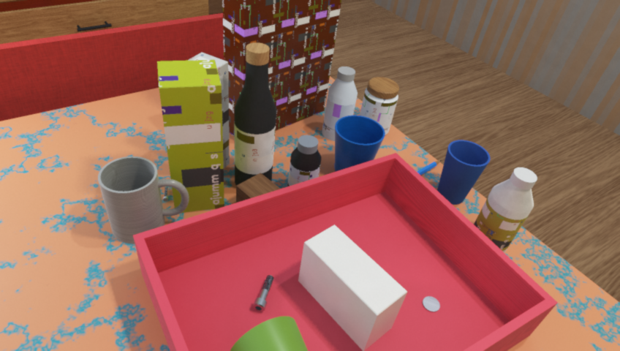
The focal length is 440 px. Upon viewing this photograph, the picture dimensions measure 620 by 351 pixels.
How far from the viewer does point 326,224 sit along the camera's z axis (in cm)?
66.4

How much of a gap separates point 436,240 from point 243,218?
28.5 centimetres

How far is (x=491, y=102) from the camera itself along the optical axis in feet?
8.473

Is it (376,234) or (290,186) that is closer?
(290,186)

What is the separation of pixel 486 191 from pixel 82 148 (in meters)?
1.698

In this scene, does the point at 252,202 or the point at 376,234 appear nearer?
the point at 252,202

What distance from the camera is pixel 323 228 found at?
65.6cm

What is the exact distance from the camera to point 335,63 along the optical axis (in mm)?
2733

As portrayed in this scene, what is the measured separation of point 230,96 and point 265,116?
0.171 meters

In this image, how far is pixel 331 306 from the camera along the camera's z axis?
1.759ft

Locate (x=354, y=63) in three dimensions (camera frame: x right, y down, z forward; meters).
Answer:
(0.275, -0.693, 2.754)

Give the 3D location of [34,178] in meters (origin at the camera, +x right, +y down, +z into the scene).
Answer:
(-0.418, 0.004, 0.673)

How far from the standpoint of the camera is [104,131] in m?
0.774

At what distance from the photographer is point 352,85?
2.521 feet

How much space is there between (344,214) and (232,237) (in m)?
0.181

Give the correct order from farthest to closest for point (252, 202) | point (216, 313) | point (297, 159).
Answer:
1. point (297, 159)
2. point (252, 202)
3. point (216, 313)

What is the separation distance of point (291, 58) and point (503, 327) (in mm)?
514

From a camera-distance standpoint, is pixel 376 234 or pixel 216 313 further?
pixel 376 234

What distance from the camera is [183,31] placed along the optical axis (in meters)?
0.914

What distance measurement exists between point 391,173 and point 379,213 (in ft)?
0.218

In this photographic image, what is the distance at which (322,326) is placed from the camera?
0.537 meters

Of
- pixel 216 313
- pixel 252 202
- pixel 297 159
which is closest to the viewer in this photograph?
pixel 216 313

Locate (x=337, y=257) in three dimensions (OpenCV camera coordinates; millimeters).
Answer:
(32, 95, 518)
